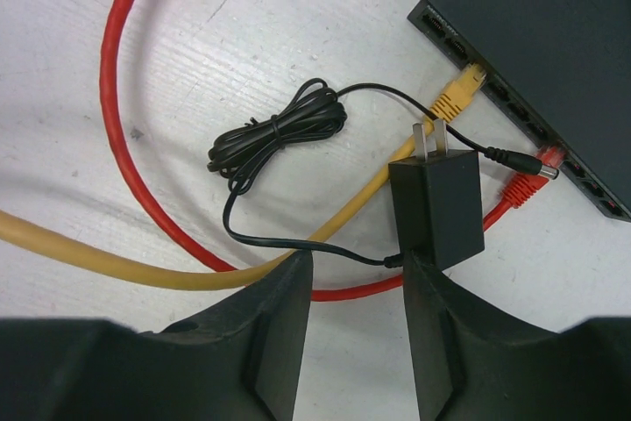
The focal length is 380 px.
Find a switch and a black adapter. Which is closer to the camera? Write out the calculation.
Switch: at (608, 105), depth ≈ 18.1 cm
Black adapter: at (435, 207), depth ≈ 16.0 cm
Compare the depths: 16.0 < 18.1
Closer to the camera: black adapter
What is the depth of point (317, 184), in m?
0.185
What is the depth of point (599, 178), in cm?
18.6
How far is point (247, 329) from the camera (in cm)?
7.1
